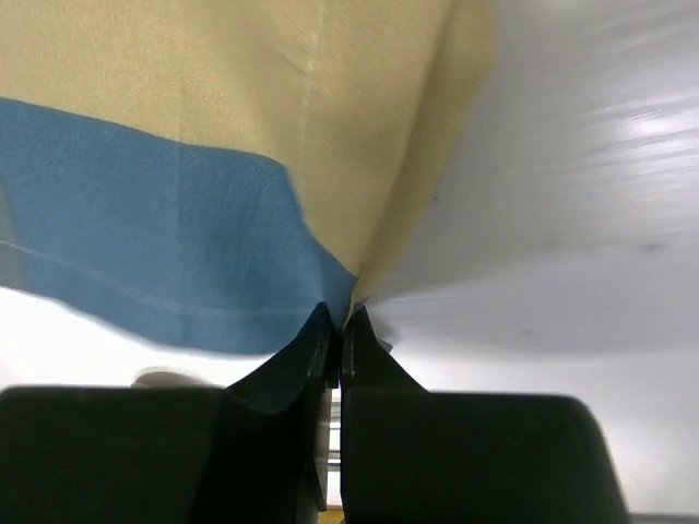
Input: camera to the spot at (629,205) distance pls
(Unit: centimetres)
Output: The spot at (629,205) has a depth from the camera of 12.0 centimetres.
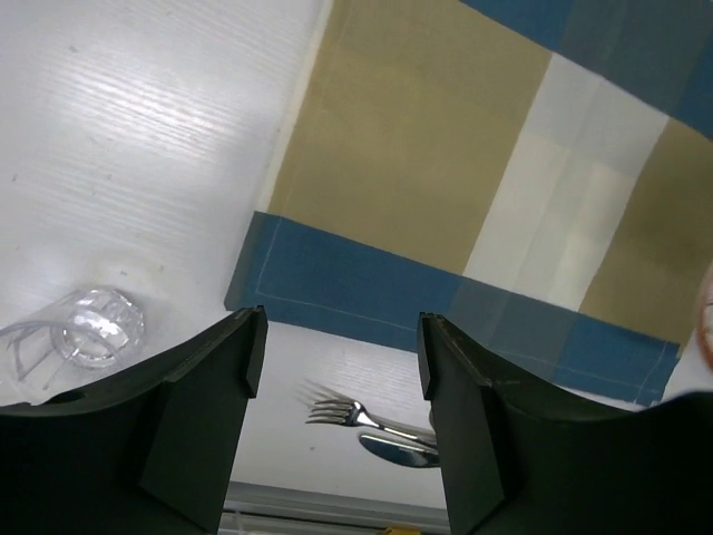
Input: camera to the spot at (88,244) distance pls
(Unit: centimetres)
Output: The spot at (88,244) has a depth from the camera of 30.7 centimetres.
